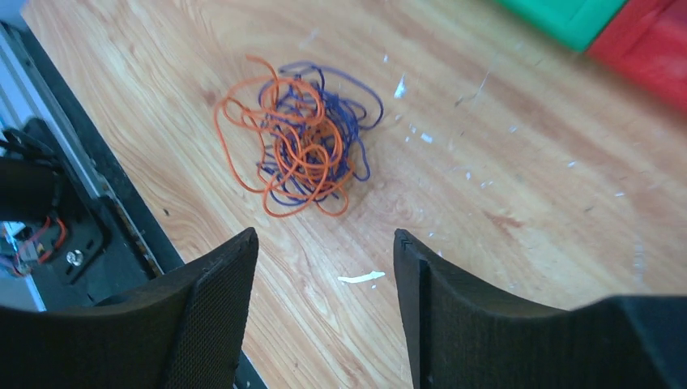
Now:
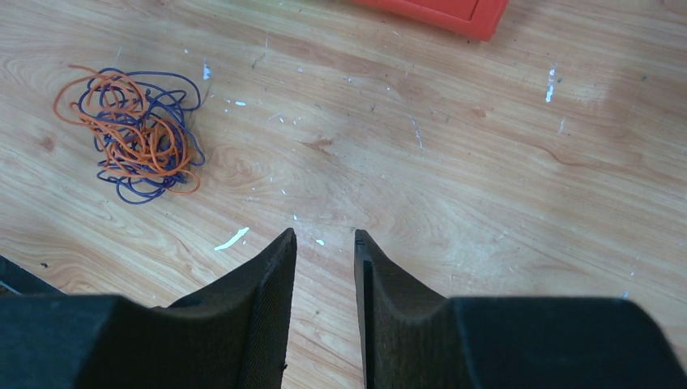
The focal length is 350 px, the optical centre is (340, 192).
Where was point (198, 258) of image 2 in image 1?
[317, 279]
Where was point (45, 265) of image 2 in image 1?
[167, 212]
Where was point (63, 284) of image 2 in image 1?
[176, 238]
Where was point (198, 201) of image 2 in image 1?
[341, 222]
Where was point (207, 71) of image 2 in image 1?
[402, 89]
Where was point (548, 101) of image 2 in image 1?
out of view
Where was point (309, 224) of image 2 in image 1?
hidden
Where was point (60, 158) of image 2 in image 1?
[217, 116]
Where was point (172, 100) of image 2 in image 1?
[349, 108]
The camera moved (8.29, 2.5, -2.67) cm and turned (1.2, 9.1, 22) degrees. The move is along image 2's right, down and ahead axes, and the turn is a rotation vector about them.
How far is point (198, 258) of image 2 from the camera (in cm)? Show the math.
Match in image 1: (317, 279)
Lens distortion: small
Without the rotation = (317, 279) rotated by (-1.2, -9.1, -22) degrees = (298, 301)
Shift in x = 298 - 198 = 100 px
Pixels from centre = 298 - 340 = -42 px
Depth = (focal length × move right - pixels from centre × move ahead) / shift = (350 × 8.29 - (-42) × (-2.67)) / 100 = (2901.5 - 112.14) / 100 = 2789.36 / 100 = 27.9 cm
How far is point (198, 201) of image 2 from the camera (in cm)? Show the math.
Match in image 1: (341, 222)
Lens distortion: small
Without the rotation = (341, 222) rotated by (-1.2, -9.1, -22) degrees = (299, 238)
Shift in x = 299 - 198 = 101 px
Pixels from centre = 299 - 340 = -41 px
Depth = (focal length × move right - pixels from centre × move ahead) / shift = (350 × 8.29 - (-41) × (-2.67)) / 101 = (2901.5 - 109.47) / 101 = 2792.03 / 101 = 27.6 cm
